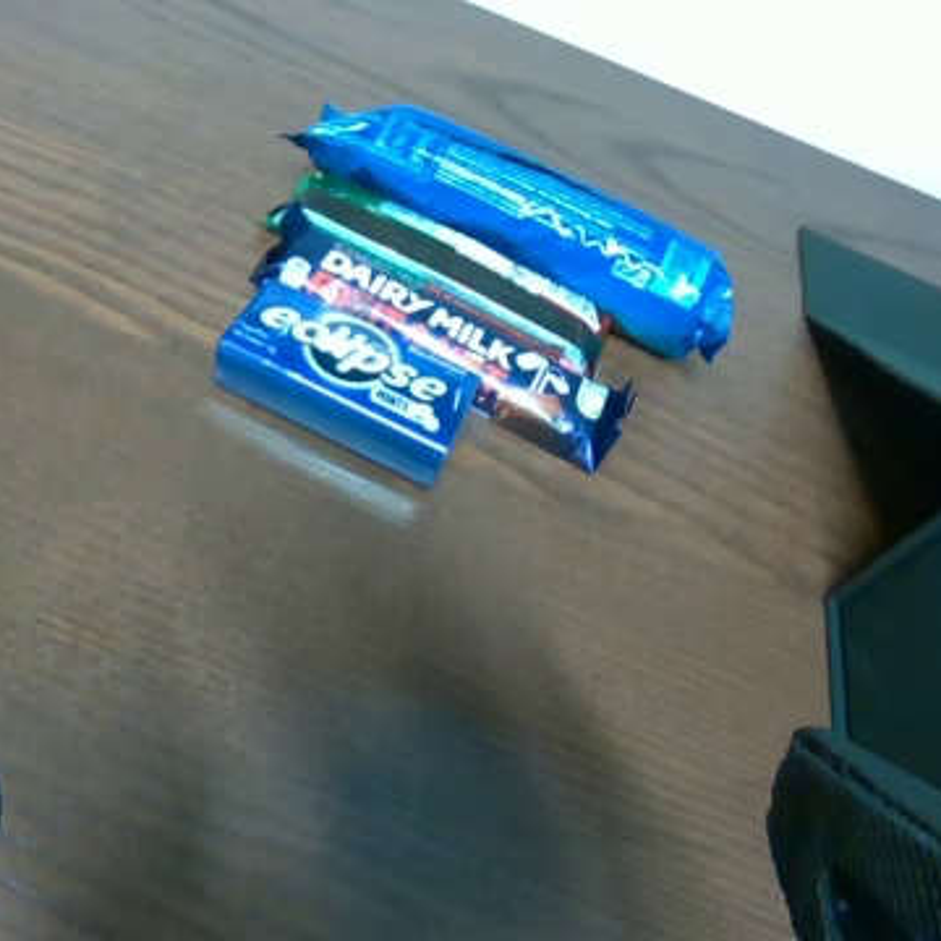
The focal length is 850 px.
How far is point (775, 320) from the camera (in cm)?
38.7
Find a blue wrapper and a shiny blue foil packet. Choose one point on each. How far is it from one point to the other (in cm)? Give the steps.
Blue wrapper: pixel (314, 364), depth ≈ 26.2 cm
Shiny blue foil packet: pixel (565, 231), depth ≈ 31.6 cm
Offset across the image ≈ 10.6 cm
Depth offset = 31.6 − 26.2 = 5.4 cm
Total distance = √(offset across the image² + depth offset²) = √(10.6² + 5.4²) = 11.9 cm
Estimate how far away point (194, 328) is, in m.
0.286
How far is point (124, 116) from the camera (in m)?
0.347
